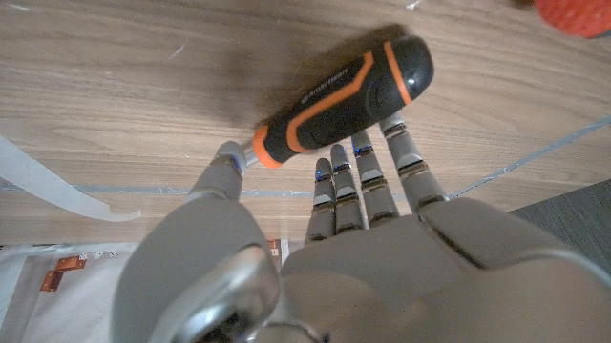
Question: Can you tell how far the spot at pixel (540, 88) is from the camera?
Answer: about 15.9 centimeters

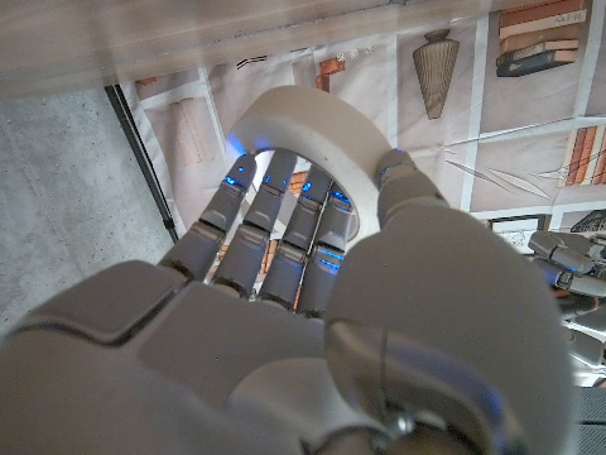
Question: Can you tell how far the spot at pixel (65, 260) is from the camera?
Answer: about 56.6 centimeters

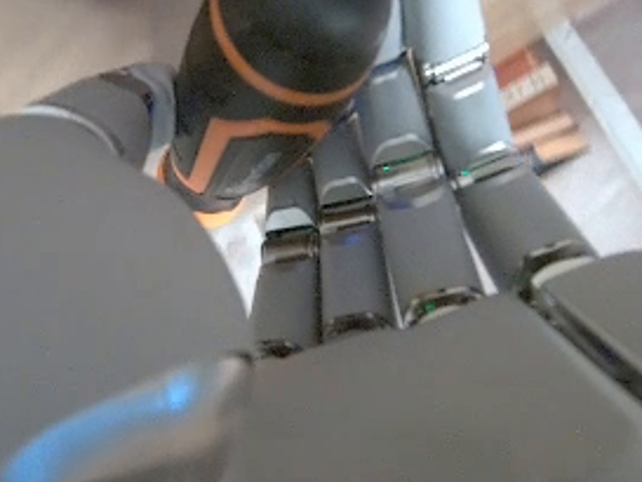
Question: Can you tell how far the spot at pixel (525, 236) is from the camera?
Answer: about 9.9 centimeters

